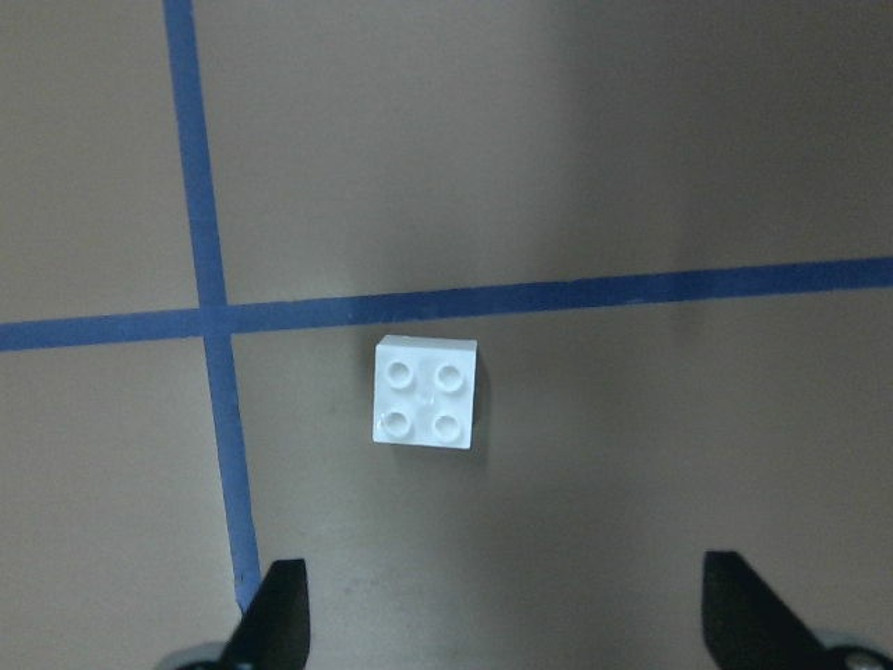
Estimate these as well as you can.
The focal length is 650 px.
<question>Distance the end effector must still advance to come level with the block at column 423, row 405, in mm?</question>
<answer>48 mm</answer>
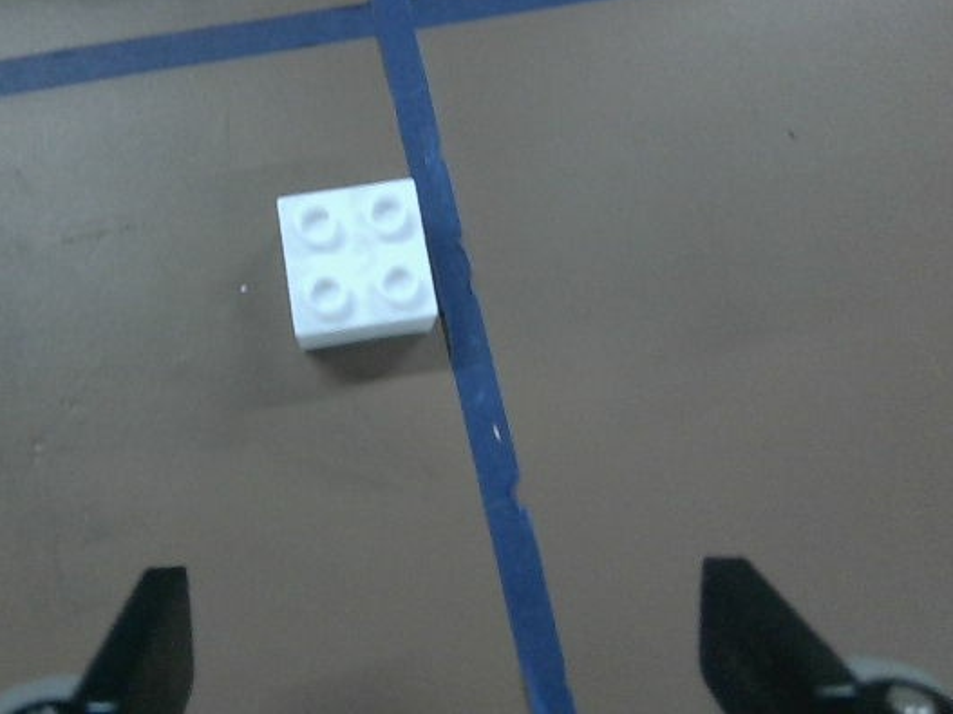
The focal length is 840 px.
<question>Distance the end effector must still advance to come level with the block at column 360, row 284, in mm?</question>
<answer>32 mm</answer>
